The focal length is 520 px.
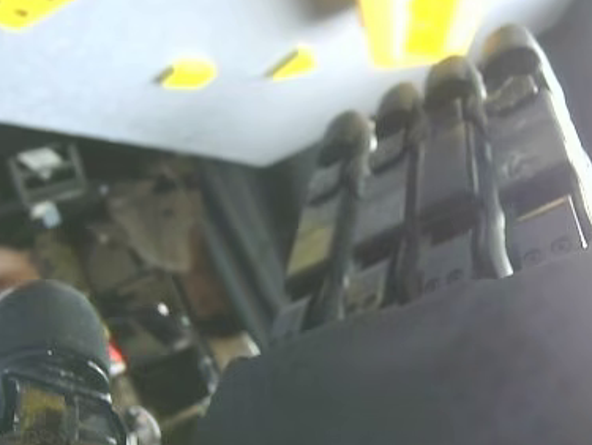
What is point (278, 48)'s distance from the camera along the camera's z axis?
464 mm

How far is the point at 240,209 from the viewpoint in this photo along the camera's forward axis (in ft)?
3.255

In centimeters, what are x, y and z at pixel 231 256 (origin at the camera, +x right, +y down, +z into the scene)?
(-12.5, 6.7, 103.9)

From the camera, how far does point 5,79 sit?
1.156 feet

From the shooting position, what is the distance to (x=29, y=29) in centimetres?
31.6

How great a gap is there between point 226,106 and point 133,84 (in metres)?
0.130

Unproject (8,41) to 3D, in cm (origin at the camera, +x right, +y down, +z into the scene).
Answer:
(-16.4, -10.4, 32.0)

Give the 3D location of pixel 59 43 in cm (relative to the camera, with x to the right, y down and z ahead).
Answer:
(-14.4, -11.0, 34.0)

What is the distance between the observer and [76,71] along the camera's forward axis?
0.379 m

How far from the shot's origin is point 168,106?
488mm

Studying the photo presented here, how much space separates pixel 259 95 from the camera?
0.552m

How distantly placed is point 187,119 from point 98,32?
19.2cm

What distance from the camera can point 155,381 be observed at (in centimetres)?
153.6

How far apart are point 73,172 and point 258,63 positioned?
0.803m

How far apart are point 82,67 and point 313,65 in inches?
9.14

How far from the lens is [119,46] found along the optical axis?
0.370 metres
